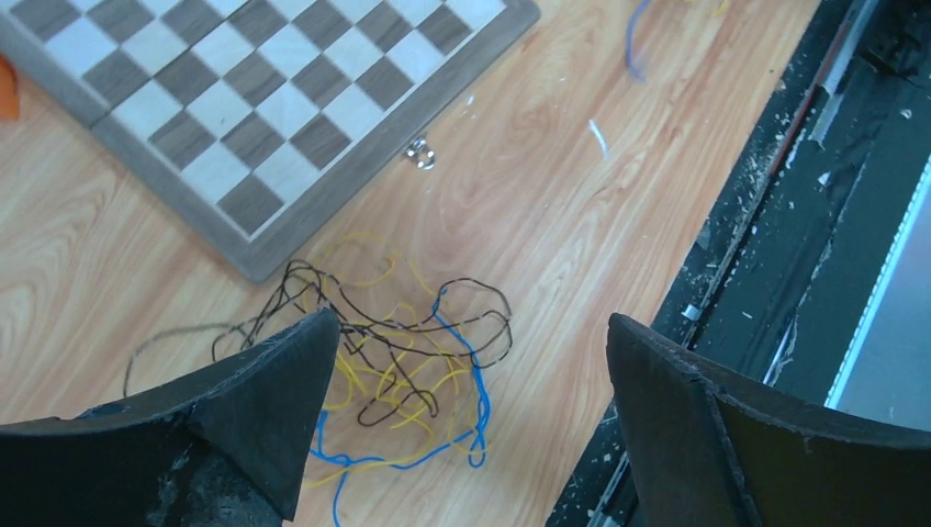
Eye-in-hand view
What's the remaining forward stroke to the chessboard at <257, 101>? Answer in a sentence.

Measured along the approach axis, the fingertips are short of the chessboard at <257, 101> by 20.3 cm.

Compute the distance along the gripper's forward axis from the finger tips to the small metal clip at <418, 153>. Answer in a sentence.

Ignoring sideways offset, the small metal clip at <418, 153> is ahead of the fingertips along the gripper's axis by 20.5 cm.

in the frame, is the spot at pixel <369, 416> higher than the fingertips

No.

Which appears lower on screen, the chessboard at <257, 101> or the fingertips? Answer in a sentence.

In the camera image, the fingertips appear lower than the chessboard at <257, 101>.

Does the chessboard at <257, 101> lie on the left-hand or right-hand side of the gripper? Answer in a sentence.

Compared with the jaws, the chessboard at <257, 101> is off to the left.

